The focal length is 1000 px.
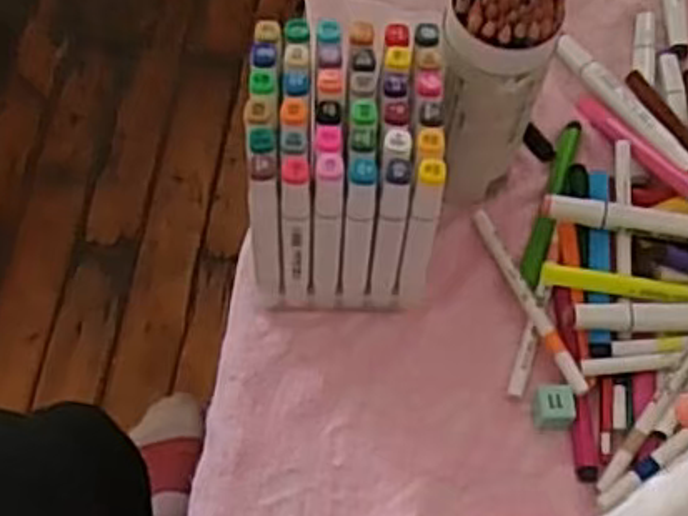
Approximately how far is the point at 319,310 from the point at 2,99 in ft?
2.901

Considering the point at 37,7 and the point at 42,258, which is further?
the point at 37,7

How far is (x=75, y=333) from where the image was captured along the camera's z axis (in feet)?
4.000

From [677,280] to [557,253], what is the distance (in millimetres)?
79

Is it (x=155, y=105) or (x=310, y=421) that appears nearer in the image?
(x=310, y=421)

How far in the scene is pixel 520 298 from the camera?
633mm

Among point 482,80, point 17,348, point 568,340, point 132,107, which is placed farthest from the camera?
point 132,107

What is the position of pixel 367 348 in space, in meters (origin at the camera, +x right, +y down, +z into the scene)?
(0.015, 0.057, 0.630)

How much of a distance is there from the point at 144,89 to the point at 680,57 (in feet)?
2.754

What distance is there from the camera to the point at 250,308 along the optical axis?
64.7 centimetres

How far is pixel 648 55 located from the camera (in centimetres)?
73.4

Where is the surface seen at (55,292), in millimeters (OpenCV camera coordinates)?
(-353, 42, 1238)

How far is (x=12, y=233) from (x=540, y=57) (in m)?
0.883

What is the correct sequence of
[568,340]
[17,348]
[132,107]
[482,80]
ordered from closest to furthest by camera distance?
1. [482,80]
2. [568,340]
3. [17,348]
4. [132,107]

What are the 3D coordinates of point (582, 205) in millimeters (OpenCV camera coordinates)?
(153, -34, 642)

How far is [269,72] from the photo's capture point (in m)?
0.534

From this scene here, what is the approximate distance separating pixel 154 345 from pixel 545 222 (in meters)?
0.671

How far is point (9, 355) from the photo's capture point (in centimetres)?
119.6

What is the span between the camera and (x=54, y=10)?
4.695 ft

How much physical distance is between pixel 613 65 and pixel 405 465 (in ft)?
1.099

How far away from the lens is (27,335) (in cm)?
120.9

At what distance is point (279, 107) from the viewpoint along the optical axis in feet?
1.721

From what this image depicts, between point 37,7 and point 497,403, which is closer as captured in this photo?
point 497,403
